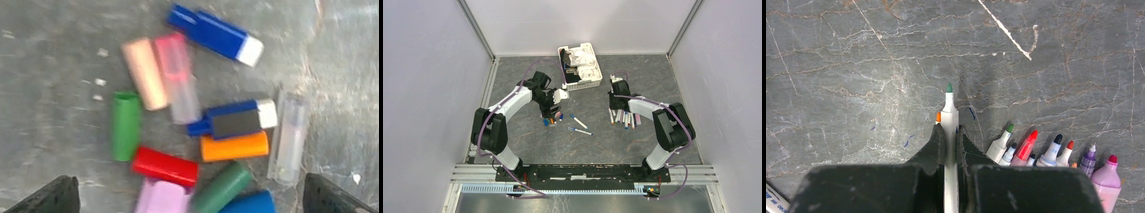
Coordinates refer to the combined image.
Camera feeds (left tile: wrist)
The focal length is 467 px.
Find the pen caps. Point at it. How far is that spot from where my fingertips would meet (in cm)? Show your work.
Where the fingertips would meet: pixel (189, 185), depth ≈ 14.9 cm
Pen caps: pixel (234, 148), depth ≈ 21.3 cm
Forward = object depth - fingertip depth = 21.3 - 14.9 = 6.4 cm
Right of the fingertips ≈ 2.0 cm
Down from the fingertips ≈ -0.9 cm
Total distance = √(forward² + right² + down²) = √(6.4² + 2.0² + (-0.9)²) = 6.8 cm
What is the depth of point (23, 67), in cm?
21.0
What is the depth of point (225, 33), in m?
0.195
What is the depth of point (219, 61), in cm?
21.0
